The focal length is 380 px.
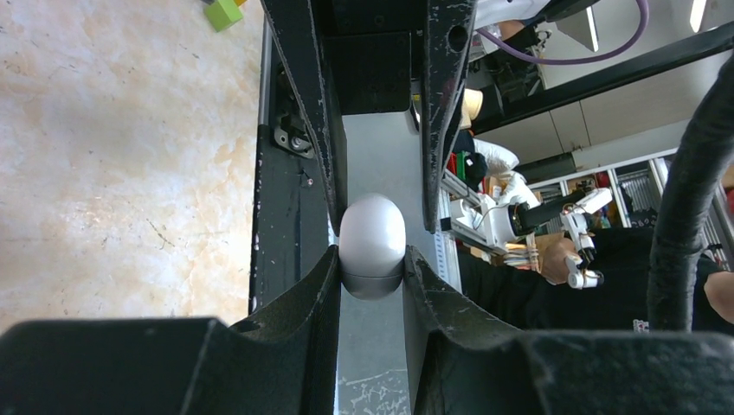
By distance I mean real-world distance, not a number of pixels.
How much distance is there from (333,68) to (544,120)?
14.645 ft

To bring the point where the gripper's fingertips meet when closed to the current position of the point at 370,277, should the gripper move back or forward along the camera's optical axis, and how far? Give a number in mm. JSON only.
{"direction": "back", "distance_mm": 22}

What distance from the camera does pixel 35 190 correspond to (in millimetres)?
249

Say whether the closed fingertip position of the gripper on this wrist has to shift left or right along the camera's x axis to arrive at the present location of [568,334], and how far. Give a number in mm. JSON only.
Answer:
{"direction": "right", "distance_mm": 18}

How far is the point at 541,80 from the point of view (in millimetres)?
4279

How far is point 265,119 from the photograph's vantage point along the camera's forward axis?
0.453 metres

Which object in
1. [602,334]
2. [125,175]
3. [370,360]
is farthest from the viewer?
[370,360]

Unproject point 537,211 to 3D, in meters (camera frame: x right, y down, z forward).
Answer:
(0.448, 0.010, 1.019)

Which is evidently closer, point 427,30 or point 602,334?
point 602,334

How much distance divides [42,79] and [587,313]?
3.520ft

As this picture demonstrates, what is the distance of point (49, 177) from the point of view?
25.7 centimetres

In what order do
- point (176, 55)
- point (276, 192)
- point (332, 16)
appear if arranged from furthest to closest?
point (276, 192) → point (176, 55) → point (332, 16)

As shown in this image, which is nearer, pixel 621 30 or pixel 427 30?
pixel 427 30

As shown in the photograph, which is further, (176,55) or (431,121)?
(176,55)

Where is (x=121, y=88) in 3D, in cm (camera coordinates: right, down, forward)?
(-21.4, -10.1, 31.5)

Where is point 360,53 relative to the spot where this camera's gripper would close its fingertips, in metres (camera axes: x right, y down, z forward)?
(-0.006, -0.094, 0.031)

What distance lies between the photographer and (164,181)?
1.078ft

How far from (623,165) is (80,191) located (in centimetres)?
395.6

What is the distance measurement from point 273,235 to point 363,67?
10.86 inches

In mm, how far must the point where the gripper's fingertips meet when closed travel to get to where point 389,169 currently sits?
554

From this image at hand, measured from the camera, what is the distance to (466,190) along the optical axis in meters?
0.980

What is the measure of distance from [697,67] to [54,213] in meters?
4.889

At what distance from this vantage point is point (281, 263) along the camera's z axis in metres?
0.421

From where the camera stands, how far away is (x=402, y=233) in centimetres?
13.6

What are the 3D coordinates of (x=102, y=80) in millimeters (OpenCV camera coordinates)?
(-221, -104, 303)

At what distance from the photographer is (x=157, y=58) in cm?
35.0

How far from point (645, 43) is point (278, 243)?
15.359 ft
